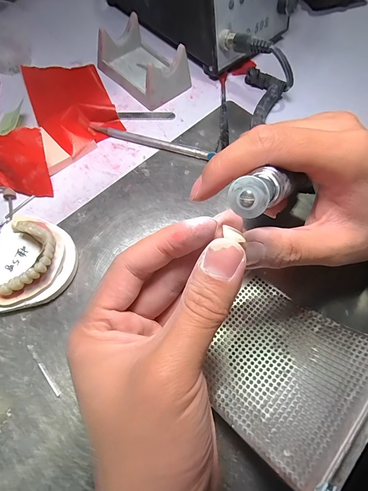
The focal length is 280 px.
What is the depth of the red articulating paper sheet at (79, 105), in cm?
29.9
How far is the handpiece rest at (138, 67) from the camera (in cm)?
31.3
